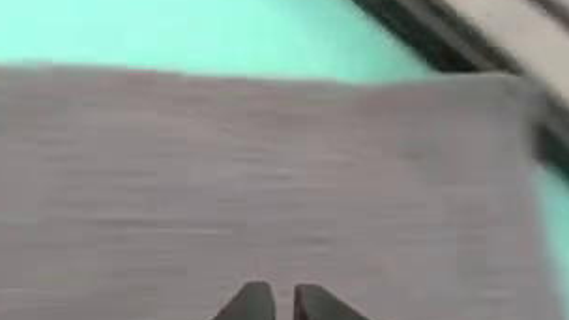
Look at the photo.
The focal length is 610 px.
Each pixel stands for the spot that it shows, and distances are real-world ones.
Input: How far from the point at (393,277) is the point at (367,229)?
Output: They're about 24 mm apart.
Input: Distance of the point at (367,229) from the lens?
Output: 268 mm, roughly.
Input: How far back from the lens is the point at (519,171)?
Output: Roughly 313 mm.
